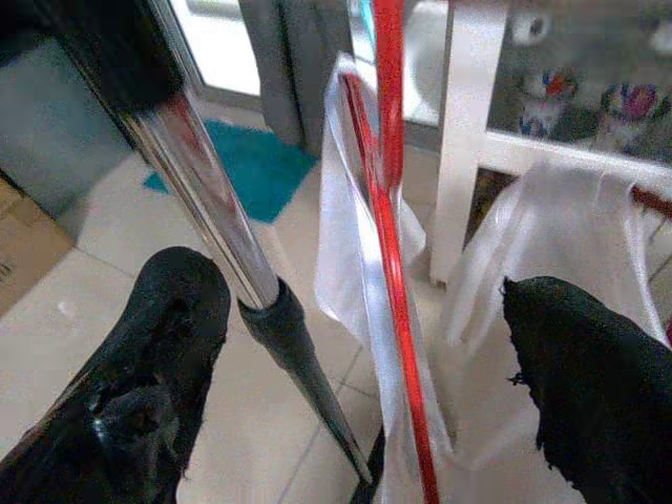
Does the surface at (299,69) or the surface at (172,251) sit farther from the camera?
the surface at (299,69)
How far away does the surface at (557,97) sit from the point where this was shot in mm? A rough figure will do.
about 649 mm
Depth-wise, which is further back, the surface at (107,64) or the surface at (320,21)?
the surface at (320,21)
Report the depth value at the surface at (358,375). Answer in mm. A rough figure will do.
about 907 mm
